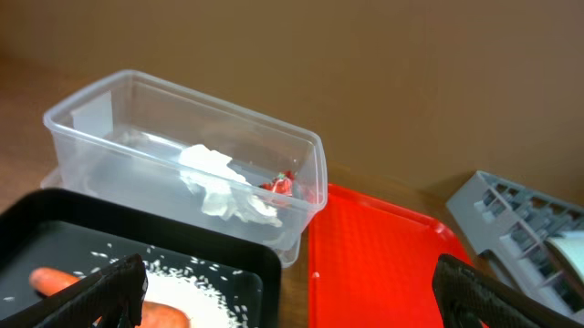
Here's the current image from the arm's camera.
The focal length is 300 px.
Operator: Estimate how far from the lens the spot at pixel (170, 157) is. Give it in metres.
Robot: 0.465 metres
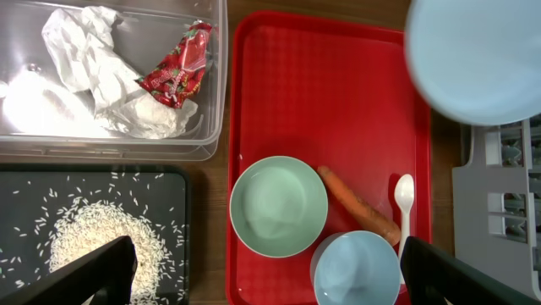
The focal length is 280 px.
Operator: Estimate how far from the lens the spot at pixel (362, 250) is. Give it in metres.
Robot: 0.382 metres
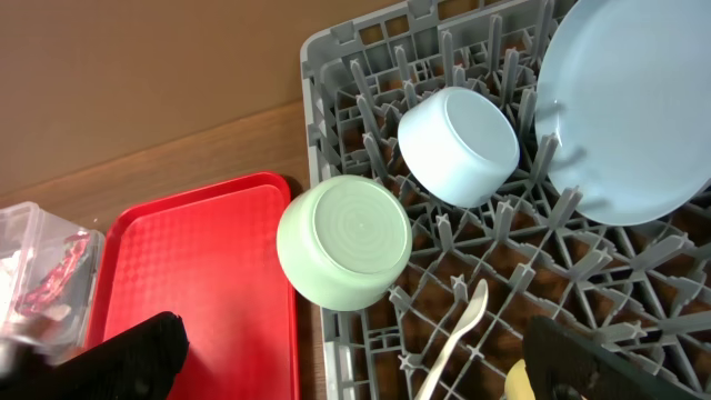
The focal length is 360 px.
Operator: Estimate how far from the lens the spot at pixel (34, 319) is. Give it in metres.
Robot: 0.453 metres
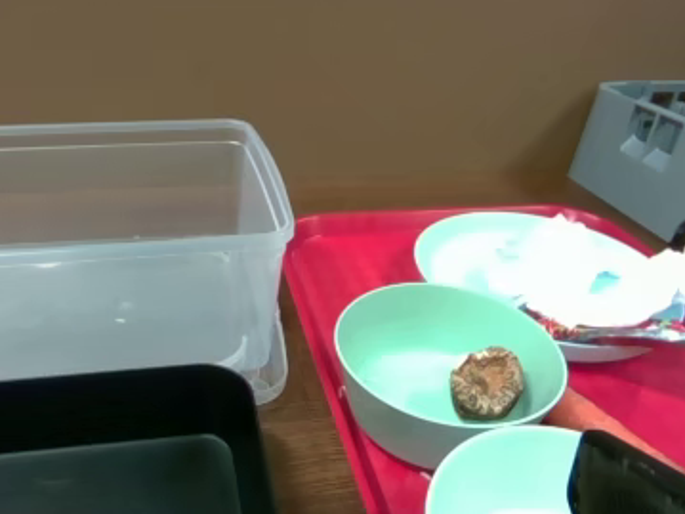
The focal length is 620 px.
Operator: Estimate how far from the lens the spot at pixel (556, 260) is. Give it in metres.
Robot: 0.433 metres
